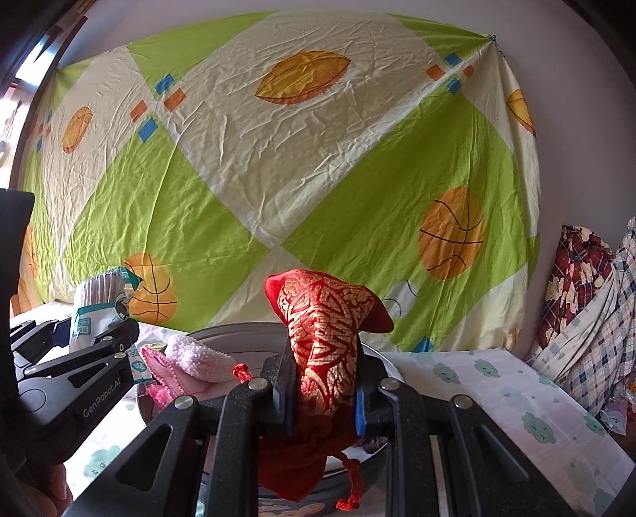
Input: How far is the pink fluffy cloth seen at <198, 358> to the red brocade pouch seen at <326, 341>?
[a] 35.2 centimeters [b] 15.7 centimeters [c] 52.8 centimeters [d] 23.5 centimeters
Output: [b] 15.7 centimeters
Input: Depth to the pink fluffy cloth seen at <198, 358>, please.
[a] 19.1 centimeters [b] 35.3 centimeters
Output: [a] 19.1 centimeters
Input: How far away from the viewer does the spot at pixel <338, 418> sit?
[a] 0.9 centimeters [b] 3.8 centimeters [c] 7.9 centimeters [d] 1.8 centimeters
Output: [c] 7.9 centimeters
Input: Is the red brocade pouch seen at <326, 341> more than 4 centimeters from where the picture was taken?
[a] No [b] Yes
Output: [b] Yes
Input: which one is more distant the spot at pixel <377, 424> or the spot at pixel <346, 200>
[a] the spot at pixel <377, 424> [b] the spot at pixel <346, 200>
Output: [b] the spot at pixel <346, 200>
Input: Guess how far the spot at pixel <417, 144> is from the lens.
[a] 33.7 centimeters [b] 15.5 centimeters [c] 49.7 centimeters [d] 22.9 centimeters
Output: [a] 33.7 centimeters
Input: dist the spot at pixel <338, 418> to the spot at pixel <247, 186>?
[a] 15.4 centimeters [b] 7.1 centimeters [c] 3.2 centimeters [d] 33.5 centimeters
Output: [d] 33.5 centimeters
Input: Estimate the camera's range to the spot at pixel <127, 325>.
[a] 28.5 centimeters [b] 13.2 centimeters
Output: [b] 13.2 centimeters
